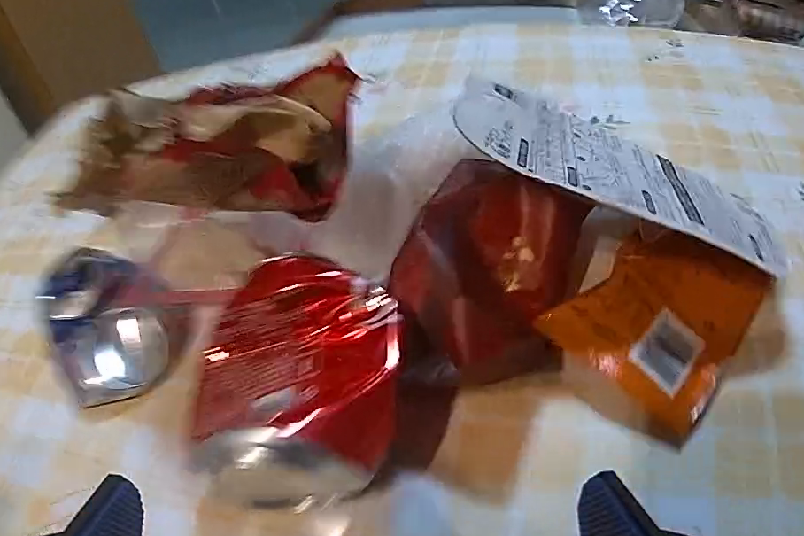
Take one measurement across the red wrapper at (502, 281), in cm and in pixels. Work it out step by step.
Actual span ≈ 7.0 cm
Opposite edges: (405, 241), (557, 304)
Span in the image = √((557 - 405)² + (304 - 241)²) = 165 px
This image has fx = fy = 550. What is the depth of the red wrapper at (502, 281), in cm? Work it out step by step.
Depth = focal length × actual span / span in the image = 550 × 7.0 / 165 = 23.3 cm
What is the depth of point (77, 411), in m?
0.279
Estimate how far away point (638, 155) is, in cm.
24.2
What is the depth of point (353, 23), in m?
1.876
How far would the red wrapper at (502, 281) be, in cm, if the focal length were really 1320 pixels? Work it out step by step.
Depth = focal length × actual span / span in the image = 1320 × 7.0 / 165 = 56.0 cm
